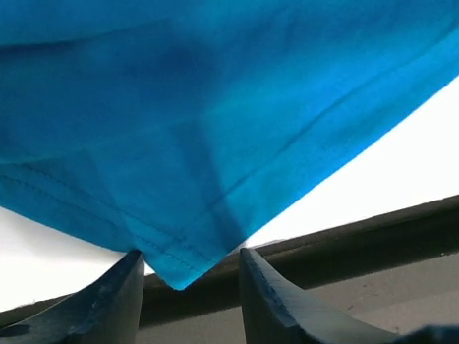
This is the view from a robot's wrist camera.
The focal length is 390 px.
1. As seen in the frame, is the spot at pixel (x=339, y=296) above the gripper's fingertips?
No
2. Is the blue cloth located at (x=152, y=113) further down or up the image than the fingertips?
Up
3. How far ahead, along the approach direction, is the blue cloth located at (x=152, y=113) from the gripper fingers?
About 0.5 centimetres
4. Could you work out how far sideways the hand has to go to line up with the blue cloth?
0.9 centimetres to the left
